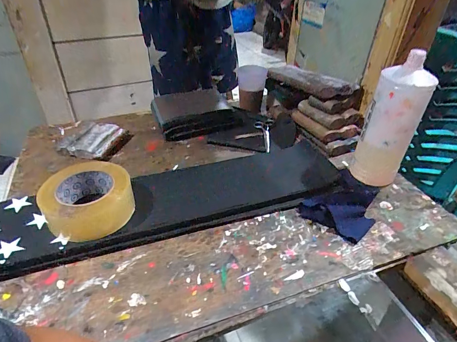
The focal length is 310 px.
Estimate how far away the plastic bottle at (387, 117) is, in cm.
54.3
